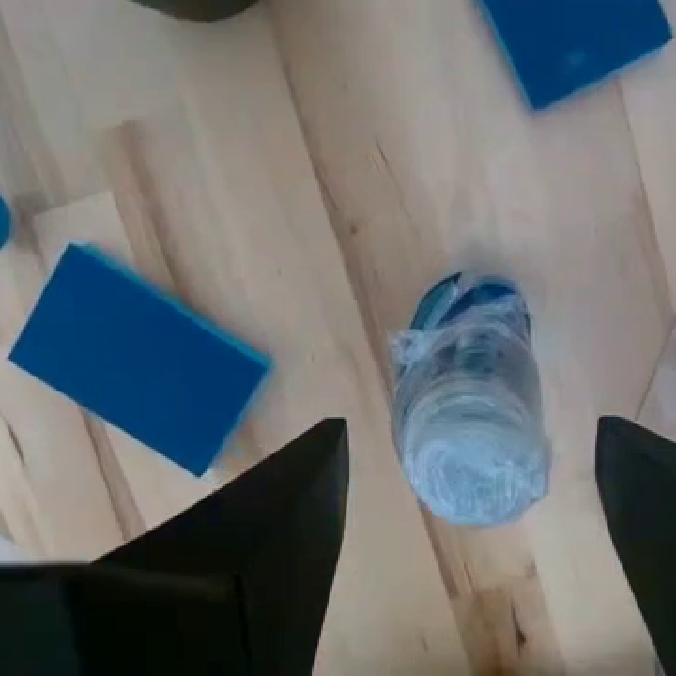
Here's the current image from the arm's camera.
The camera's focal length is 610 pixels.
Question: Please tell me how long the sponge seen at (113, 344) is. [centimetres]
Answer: 10.5

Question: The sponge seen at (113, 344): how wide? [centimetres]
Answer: 6.3

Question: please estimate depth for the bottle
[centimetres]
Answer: 11.8

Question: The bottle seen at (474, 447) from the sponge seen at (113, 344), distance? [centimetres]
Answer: 21.9

